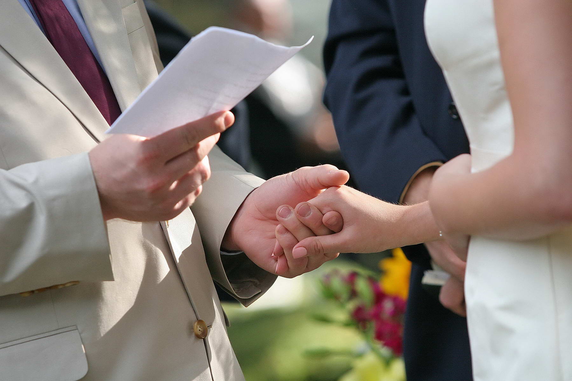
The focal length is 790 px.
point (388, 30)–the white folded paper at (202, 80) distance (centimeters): 44.3
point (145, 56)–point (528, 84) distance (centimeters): 50.8
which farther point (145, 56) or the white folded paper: point (145, 56)
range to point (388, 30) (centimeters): 110.2
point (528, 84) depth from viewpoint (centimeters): 65.7
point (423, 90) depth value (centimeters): 101.1
